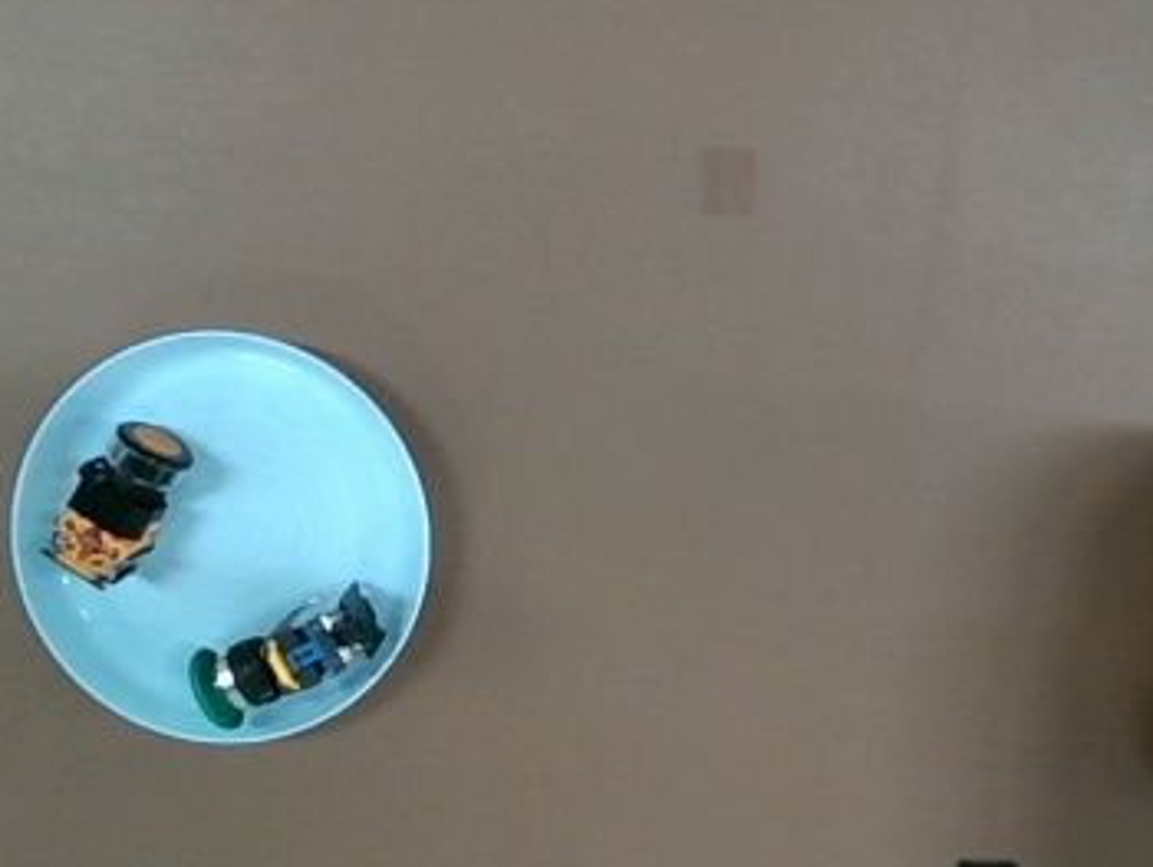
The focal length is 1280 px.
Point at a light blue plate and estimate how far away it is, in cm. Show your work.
Pixel: (301, 499)
Endpoints: (72, 388), (370, 687)
Apparent span = √((370 - 72)² + (687 - 388)²) = 422 px
Physical span ≈ 18.5 cm
Distance from the camera = focal length × physical span / apparent span = 1280 × 18.5 / 422 = 56.1 cm
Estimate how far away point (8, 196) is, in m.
0.56
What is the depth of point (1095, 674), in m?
0.58
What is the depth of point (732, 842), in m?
0.59
